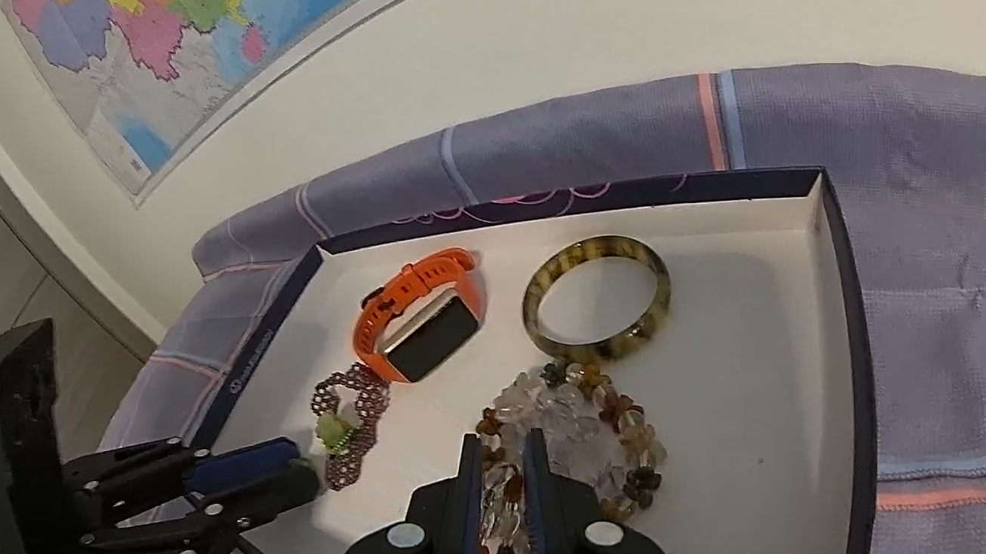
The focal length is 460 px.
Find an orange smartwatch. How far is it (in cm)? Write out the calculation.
Location: (434, 334)
Opposite edges: (364, 362), (471, 275)
Span in the image = sqrt((471 - 364)^2 + (362 - 275)^2) = 138 px
Actual span ≈ 6.2 cm
Distance from the camera = focal length * actual span / span in the image = 460 * 6.2 / 138 = 20.7 cm
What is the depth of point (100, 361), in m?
1.022
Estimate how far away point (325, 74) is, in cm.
27.9
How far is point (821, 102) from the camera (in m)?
0.158
